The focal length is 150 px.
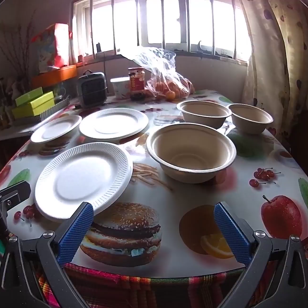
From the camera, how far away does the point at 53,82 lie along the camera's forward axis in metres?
0.591

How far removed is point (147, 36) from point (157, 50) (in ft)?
0.973

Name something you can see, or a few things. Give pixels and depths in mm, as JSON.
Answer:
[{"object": "big beige bowl", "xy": [191, 153], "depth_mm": 254}]

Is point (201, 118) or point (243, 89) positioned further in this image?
point (243, 89)

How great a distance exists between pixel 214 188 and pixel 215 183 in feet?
0.039

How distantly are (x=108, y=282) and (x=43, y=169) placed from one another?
220 millimetres

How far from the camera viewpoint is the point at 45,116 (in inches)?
20.10

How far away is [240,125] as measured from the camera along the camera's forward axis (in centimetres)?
29.3

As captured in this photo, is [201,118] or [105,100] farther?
[105,100]

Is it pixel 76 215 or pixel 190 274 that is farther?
pixel 190 274

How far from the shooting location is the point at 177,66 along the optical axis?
2.280 feet

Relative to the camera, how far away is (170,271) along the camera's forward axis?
10.5 cm

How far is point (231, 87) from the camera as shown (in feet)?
2.342

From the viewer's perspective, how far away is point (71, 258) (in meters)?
0.060

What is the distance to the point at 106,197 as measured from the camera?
0.553 feet

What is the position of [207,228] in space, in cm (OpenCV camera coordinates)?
(6.1, 8.4, 14.1)

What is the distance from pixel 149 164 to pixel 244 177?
160 millimetres

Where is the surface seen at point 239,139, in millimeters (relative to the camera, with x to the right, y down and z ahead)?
(200, -37, 297)
